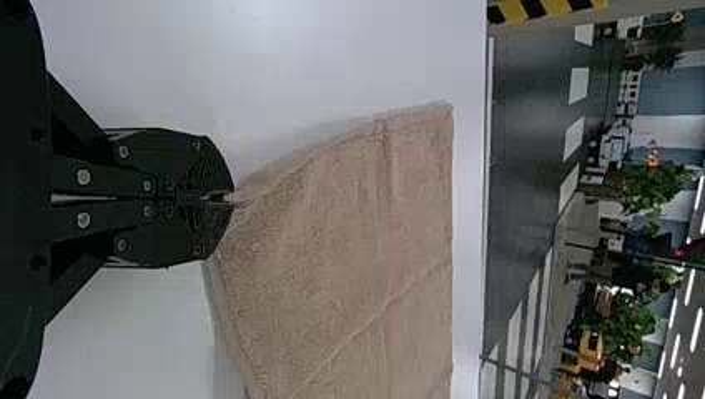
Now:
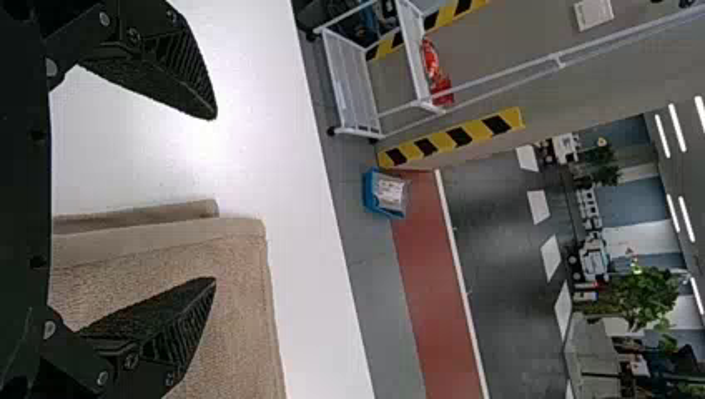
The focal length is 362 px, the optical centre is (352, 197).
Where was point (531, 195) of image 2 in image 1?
[575, 72]
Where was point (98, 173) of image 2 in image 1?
[406, 95]
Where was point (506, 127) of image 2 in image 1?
[587, 4]
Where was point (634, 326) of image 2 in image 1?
[627, 211]
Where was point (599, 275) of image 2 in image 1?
[613, 161]
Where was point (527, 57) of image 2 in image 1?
out of view
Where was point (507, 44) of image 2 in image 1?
out of view
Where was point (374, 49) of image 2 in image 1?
out of view
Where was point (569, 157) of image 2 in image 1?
[631, 31]
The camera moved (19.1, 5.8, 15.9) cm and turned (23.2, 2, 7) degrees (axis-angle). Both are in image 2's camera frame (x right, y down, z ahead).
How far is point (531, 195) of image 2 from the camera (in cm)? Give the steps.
In image 1: (575, 72)
Lens distortion: small
Without the rotation = (575, 72) rotated by (-23.2, -2, -7) degrees = (538, 201)
Parallax in x = 538 - 531 = 7 px, too small to triangulate
Estimated depth ~ 607.1 cm
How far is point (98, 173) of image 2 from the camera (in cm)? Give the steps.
In image 1: (406, 95)
Lens distortion: small
Without the rotation = (406, 95) rotated by (-23.2, -2, -7) degrees = (388, 239)
Parallax in x = 388 - 98 = 290 px
Pixels from centre = 388 - 352 = 36 px
Depth = (focal length * move right - pixels from centre * move ahead) / parallax = (362 * 19.1 - 36 * 15.9) / 290 = (6914.2 - 572.4) / 290 = 6341.8 / 290 = 21.9 cm
